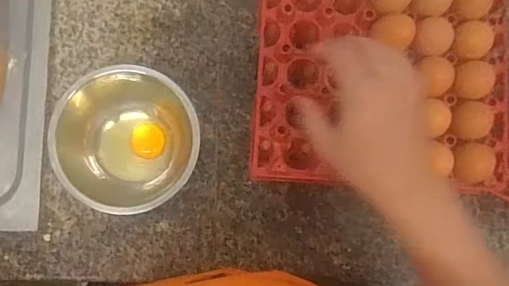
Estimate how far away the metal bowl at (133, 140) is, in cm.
55.2
